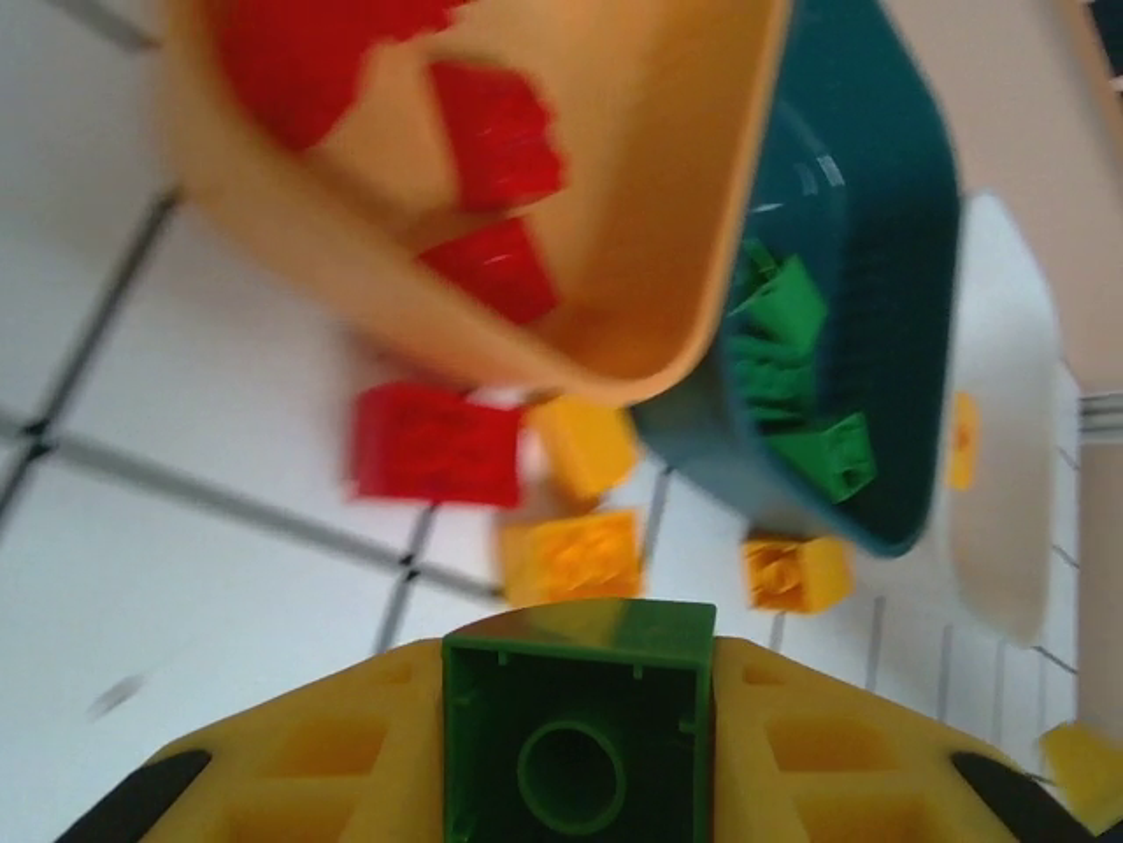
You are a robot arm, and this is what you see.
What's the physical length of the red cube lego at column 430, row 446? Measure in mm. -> 48
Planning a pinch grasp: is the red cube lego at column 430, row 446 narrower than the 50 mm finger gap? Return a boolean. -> True
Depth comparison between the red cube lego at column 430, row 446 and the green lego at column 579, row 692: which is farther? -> red cube lego
